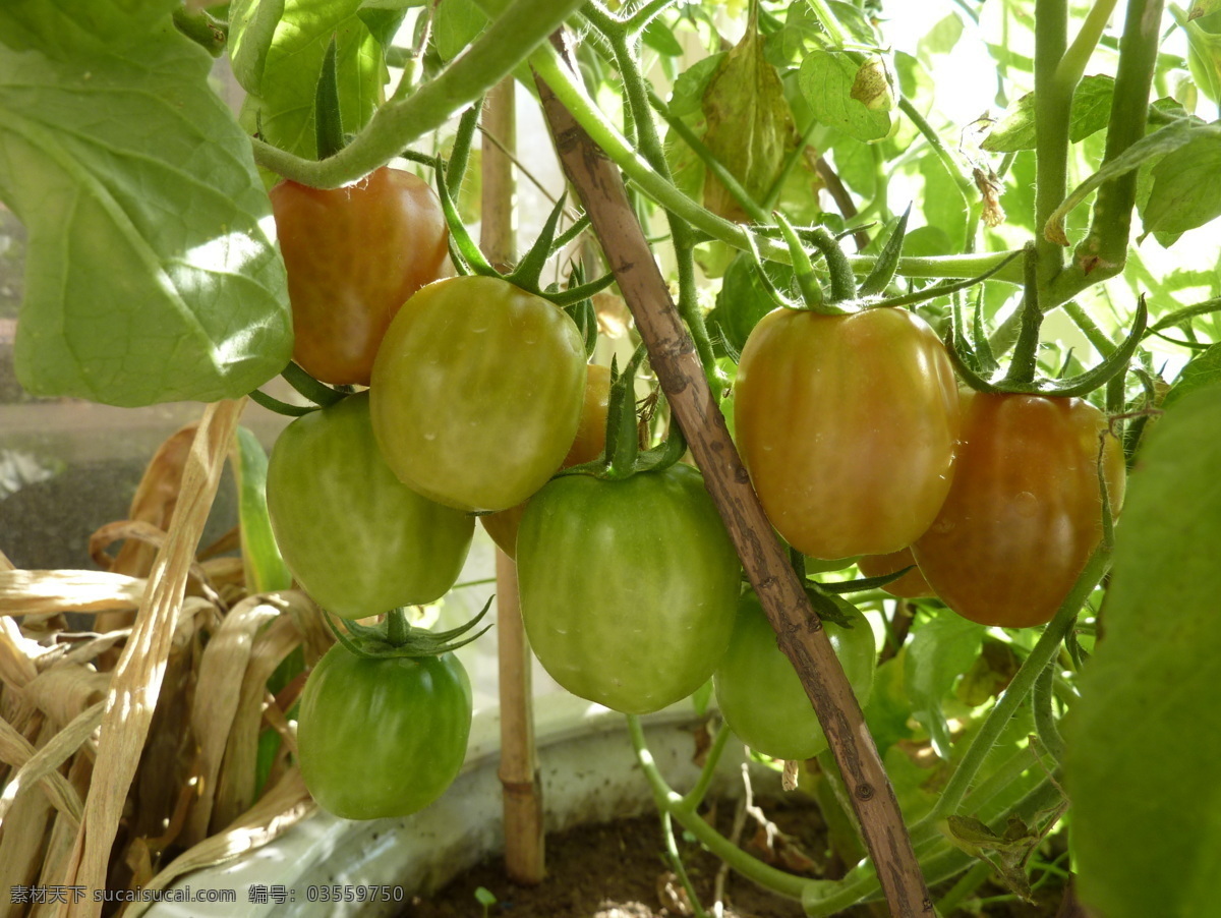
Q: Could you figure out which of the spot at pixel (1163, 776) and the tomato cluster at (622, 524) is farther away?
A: tomato cluster at (622, 524)
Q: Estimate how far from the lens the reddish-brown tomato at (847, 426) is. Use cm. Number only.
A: 25.7
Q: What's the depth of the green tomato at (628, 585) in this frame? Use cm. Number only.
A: 27.0
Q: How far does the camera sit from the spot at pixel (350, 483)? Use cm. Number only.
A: 29.1
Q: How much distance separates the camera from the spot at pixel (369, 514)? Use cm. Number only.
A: 29.1
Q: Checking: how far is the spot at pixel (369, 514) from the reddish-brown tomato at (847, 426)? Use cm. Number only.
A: 11.3
